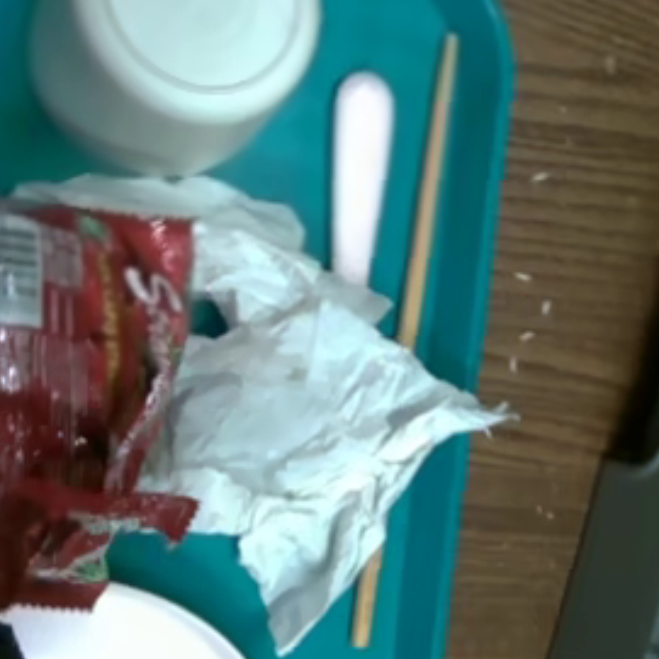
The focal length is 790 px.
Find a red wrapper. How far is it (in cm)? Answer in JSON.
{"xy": [69, 276], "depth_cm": 21.9}
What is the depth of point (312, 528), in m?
0.295
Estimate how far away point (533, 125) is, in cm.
31.7
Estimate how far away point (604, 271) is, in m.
0.345
